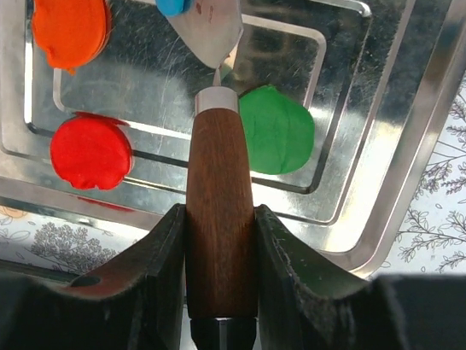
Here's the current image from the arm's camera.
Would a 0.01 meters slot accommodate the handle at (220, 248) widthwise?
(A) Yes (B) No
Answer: B
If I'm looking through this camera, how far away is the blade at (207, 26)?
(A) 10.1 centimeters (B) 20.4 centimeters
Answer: B
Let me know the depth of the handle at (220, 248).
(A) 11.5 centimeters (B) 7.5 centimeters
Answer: A
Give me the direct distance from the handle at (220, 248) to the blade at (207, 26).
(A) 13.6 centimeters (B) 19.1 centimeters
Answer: A
